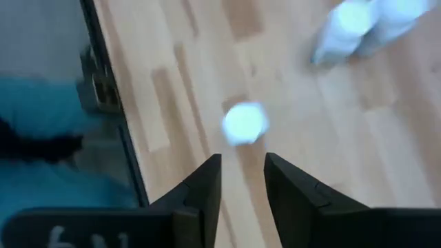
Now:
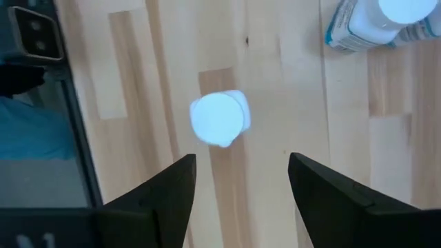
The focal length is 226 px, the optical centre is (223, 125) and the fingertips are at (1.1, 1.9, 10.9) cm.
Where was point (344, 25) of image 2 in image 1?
[322, 46]
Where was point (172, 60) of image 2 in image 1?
[200, 95]
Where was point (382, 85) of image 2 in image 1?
[365, 85]
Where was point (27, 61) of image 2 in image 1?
[100, 113]
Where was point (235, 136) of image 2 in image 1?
[256, 137]
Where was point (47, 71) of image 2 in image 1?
[110, 120]
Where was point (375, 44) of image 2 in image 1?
[346, 54]
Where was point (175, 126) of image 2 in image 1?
[208, 142]
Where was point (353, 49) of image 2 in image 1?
[334, 62]
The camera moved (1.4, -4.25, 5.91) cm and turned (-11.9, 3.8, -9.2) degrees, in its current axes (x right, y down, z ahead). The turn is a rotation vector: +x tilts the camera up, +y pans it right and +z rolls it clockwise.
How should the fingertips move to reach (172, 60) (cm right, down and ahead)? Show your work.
In image 1: (200, 95)
Lens distortion: small
Without the rotation = (200, 95) rotated by (11.9, -3.8, 9.2) degrees = (192, 40)
Shift in x = 192 − 172 = 20 px
Pixels from centre = 192 − 223 = -31 px
Depth = (focal length × move right − pixels from centre × move ahead) ÷ shift = (226 × 1.4 − (-31) × 5.91) ÷ 20 = (316.4 − (-183.21)) ÷ 20 = 499.61 ÷ 20 = 25.0 cm
Right of the camera = (x − centre x) × depth ÷ focal length = (172 − 223) × 25.0 ÷ 226 = -5.6 cm
Down from the camera = (y − centre y) × depth ÷ focal length = (60 − 125) × 25.0 ÷ 226 = -7.2 cm
Offset = (right, down, depth) − fingertips = (-5.6, -7.2, 25.0) − (1.1, 1.9, 10.9) = (-6.7, -9.1, 14.1) cm
Between the fingers? no
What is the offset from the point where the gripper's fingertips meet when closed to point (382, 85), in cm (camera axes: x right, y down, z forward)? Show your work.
In image 1: (365, 85)
Lens distortion: small
Without the rotation = (365, 85) rotated by (11.9, -3.8, 9.2) degrees = (359, 60)
Shift in y = 60 − 85 = -25 px
Pixels from centre = 60 − 125 = -65 px
Depth = (focal length × move down − pixels from centre × move ahead) ÷ shift = (226 × (-4.25) − (-65) × 5.91) ÷ (-25) = (-960.5 − (-384.15)) ÷ (-25) = -576.35 ÷ (-25) = 23.1 cm
Right of the camera ≈ 16.5 cm
Down from the camera ≈ -4.2 cm
Offset = (right, down, depth) − fingertips = (16.5, -4.2, 23.1) − (1.1, 1.9, 10.9) = (15.4, -6.1, 12.2) cm
Between the fingers? no
